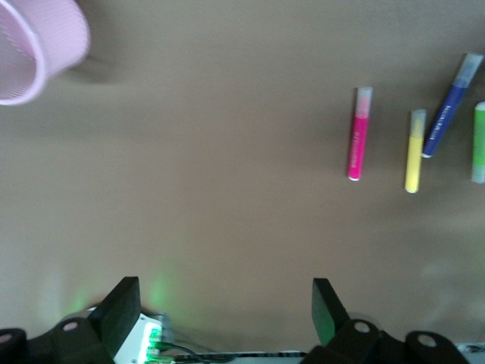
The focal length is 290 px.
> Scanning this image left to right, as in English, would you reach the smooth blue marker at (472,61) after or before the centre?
after
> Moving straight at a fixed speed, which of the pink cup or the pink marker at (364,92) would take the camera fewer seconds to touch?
the pink cup
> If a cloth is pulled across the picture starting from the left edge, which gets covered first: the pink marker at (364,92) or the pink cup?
the pink cup
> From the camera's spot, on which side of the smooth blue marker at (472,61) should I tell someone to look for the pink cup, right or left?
left
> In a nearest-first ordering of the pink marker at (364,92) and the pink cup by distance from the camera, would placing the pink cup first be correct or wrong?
correct
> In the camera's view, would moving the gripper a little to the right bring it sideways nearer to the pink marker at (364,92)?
yes
